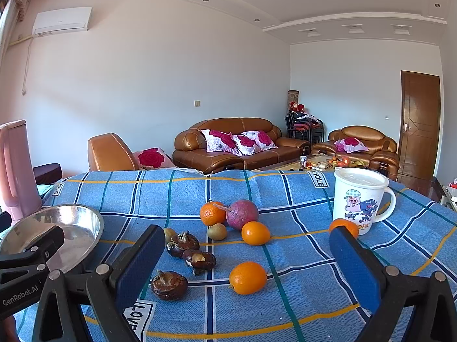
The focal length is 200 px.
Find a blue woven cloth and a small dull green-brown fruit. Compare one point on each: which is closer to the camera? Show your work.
Blue woven cloth: pixel (309, 270), depth ≈ 21.7 cm
Small dull green-brown fruit: pixel (217, 231), depth ≈ 28.4 cm
Comparison: 21.7 < 28.4
Closer: blue woven cloth
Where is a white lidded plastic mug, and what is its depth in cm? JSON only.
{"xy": [358, 202], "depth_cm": 26.9}
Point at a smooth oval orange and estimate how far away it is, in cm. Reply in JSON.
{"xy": [247, 277], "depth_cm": 18.6}
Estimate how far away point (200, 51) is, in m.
2.635
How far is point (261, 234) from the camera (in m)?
0.273
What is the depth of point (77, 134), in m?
1.676
